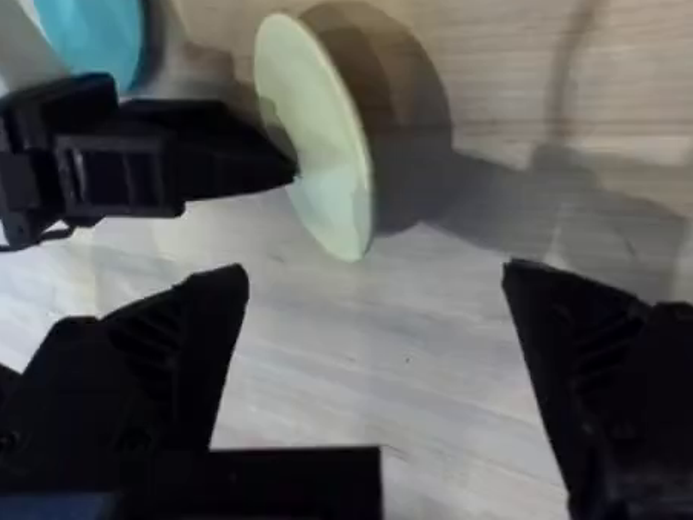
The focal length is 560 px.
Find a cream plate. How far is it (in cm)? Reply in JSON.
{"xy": [316, 129], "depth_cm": 25.1}
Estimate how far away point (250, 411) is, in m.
0.441
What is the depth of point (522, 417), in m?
0.283
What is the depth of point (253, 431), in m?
0.450
